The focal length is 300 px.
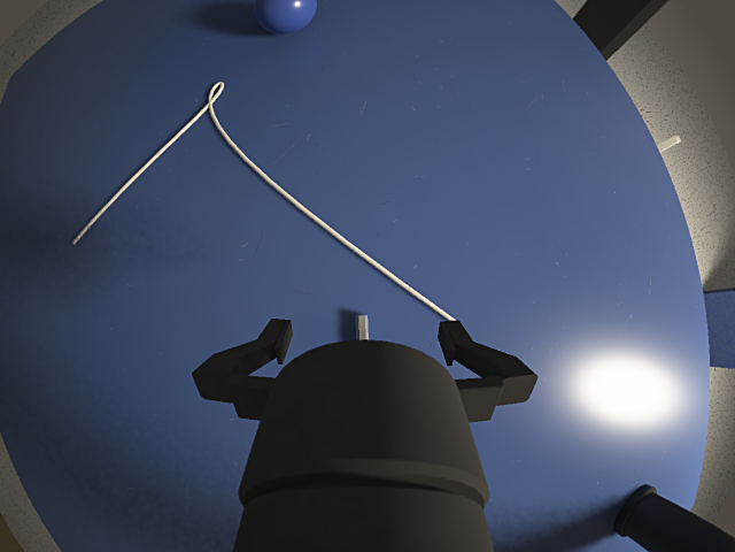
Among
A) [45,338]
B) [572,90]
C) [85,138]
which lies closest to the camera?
[45,338]

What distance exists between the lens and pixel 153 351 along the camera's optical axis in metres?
0.219

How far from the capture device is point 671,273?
0.281 meters

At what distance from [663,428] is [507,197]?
0.428 meters

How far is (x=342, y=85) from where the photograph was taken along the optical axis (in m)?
0.262

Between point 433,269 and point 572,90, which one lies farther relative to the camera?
point 572,90

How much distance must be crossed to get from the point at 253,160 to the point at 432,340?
22.1cm

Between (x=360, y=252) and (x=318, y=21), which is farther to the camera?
(x=318, y=21)

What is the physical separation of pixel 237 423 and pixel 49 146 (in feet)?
1.469

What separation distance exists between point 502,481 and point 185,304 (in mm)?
339

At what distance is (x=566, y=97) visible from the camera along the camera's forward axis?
0.292m

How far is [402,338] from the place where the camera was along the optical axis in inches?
9.45

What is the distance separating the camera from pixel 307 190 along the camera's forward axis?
0.810 feet

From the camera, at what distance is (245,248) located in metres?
0.237

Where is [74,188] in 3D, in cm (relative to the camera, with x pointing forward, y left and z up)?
(22.6, 34.1, 10.2)

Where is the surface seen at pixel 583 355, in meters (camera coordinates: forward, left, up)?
(0.253, -0.225, -0.083)

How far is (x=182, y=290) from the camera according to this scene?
228 millimetres
